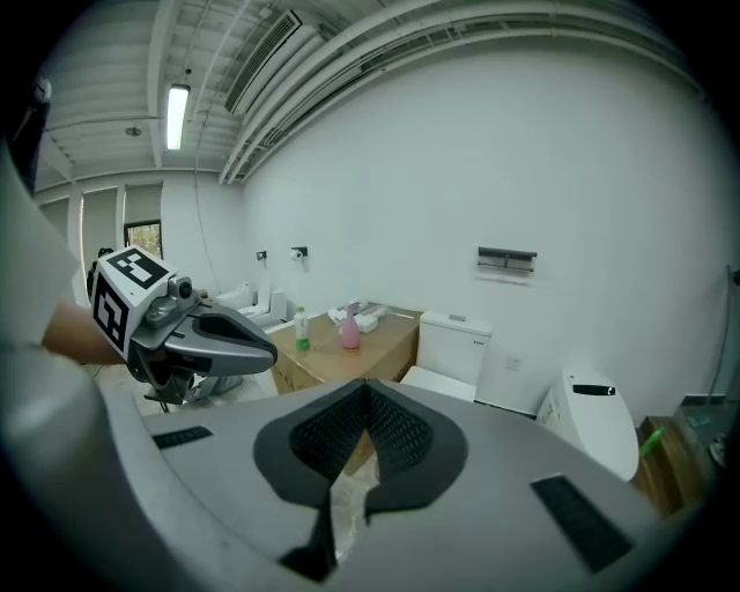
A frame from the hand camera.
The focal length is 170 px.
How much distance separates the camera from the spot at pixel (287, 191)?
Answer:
About 183 cm.
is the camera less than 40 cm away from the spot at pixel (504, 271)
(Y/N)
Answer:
N.
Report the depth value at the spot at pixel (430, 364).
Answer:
About 91 cm.
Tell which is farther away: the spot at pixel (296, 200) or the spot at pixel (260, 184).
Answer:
The spot at pixel (260, 184).
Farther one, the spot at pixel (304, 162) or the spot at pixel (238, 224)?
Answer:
The spot at pixel (238, 224).
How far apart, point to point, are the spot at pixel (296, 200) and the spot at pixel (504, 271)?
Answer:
About 204 cm.
